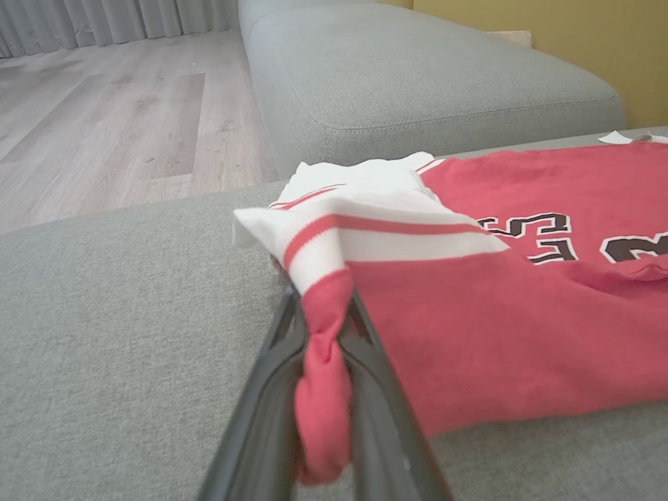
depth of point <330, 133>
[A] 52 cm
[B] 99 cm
A
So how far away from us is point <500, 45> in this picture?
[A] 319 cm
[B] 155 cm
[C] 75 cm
C
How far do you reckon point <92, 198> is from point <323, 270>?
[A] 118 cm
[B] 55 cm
A
